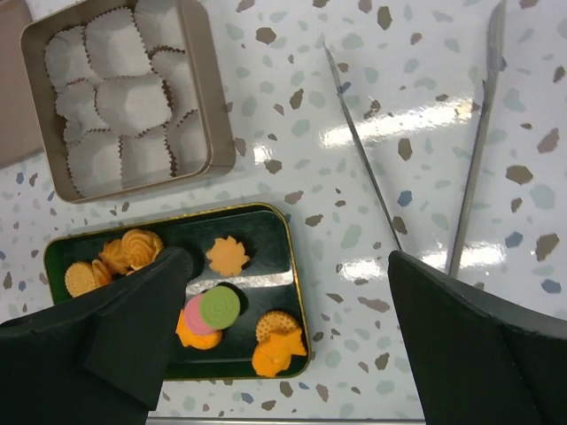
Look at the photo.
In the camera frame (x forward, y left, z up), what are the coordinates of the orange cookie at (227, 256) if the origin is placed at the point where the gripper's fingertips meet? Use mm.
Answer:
(210, 64, -22)
